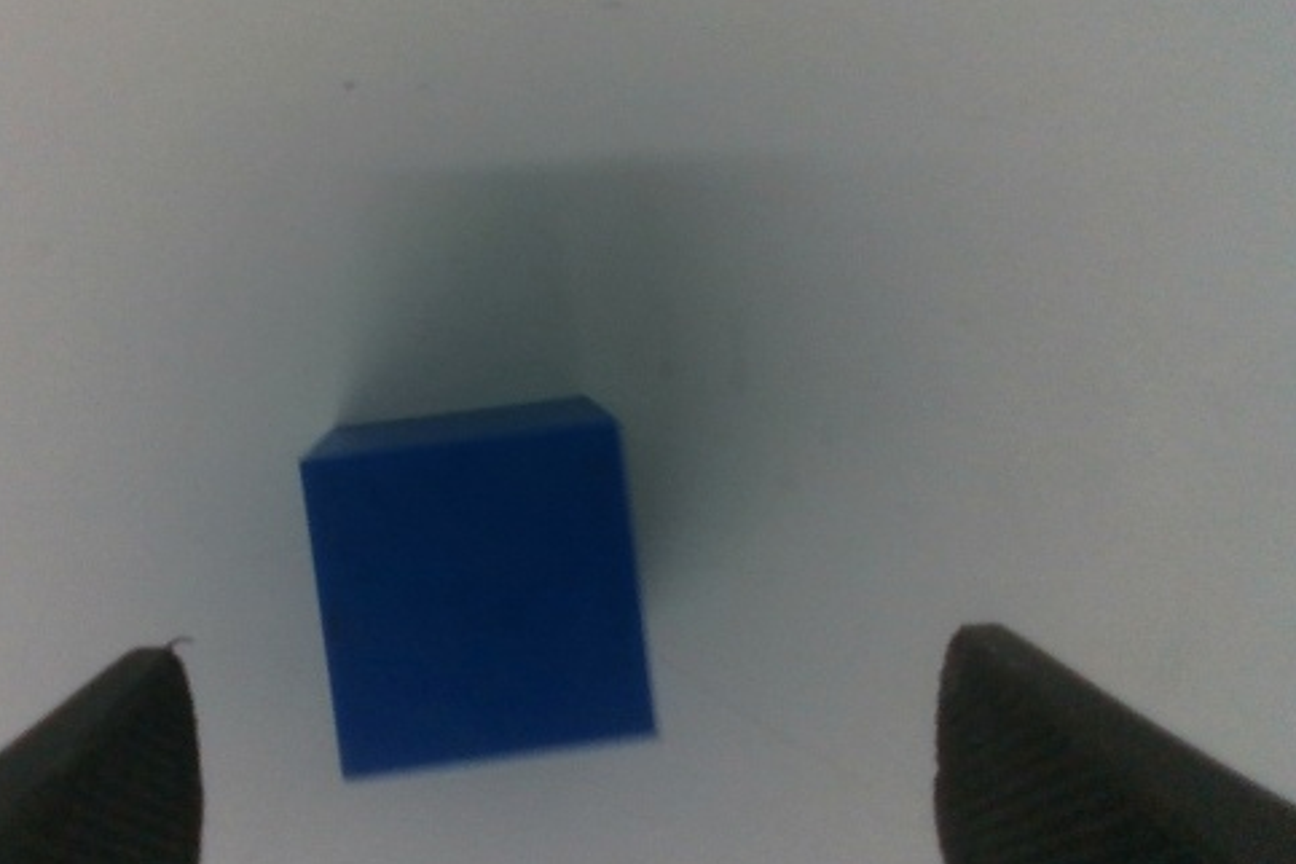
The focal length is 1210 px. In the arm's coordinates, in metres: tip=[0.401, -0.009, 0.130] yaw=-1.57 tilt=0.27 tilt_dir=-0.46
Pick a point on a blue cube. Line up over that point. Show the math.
Blue cube: at (478, 586)
Where the gripper would land: (503, 577)
Error right in the picture ~ -0.004 m
Error up in the picture ~ -0.001 m
Picture right, in the arm's axes = (cos(yaw), sin(yaw)) = (cos(-1.57), sin(-1.57)) = (0.001, -1.000)
Picture up, in the arm's axes = (-sin(yaw), cos(yaw)) = (1.000, 0.001)
Move = error right * picture right + error up * picture up = -0.004 * (0.001, -1.000) + (-0.001) * (1.000, 0.001) = (-0.001, 0.004) m
Goal = tip + move = (0.401, -0.009) + (-0.001, 0.004) = (0.400, -0.005) m
Length of the move = sqrt((-0.001)**2 + 0.004**2) = 0.004 m
Lined up before the move (within 0.02 m)? 0.004 < 0.02, so yes
